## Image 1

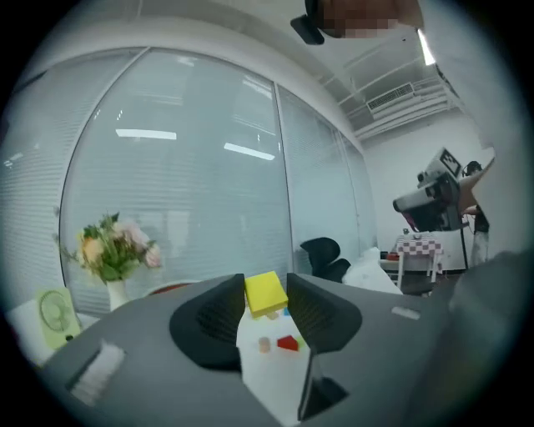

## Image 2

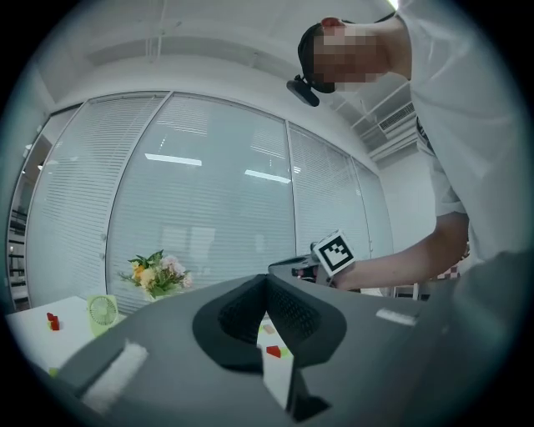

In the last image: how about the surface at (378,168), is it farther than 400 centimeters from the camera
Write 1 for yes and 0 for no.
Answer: 0
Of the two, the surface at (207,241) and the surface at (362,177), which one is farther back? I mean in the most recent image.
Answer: For the surface at (207,241) versus the surface at (362,177), the deeper object is the surface at (362,177).
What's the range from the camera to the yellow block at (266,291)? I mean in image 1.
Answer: The yellow block at (266,291) lies at roughly 10.5 centimeters from the camera.
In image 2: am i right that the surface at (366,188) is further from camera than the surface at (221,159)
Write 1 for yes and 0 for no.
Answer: 1
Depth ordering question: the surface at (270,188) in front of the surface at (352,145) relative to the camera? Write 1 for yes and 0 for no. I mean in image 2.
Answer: 1
